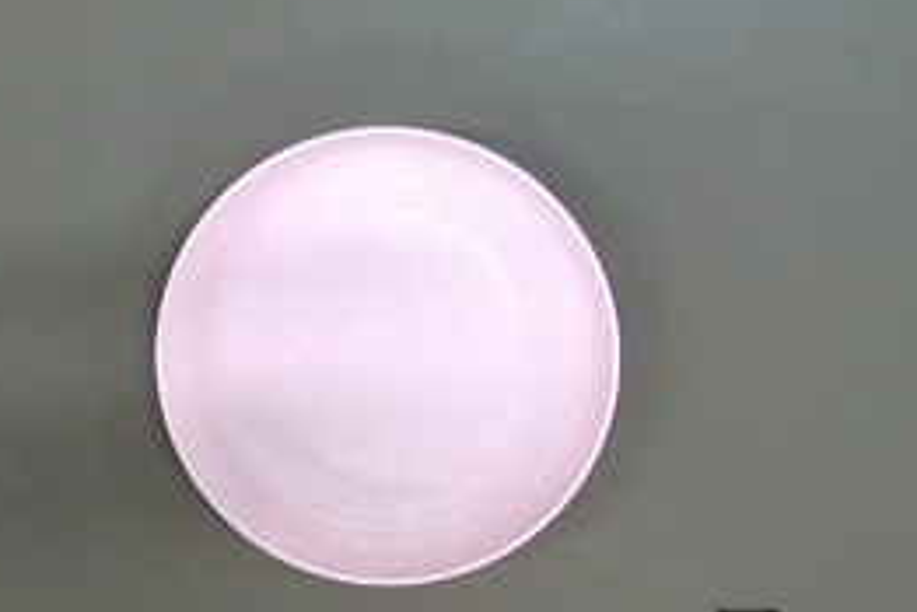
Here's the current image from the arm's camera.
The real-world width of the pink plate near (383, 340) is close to 19.7 cm.
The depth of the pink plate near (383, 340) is 59.7 cm.
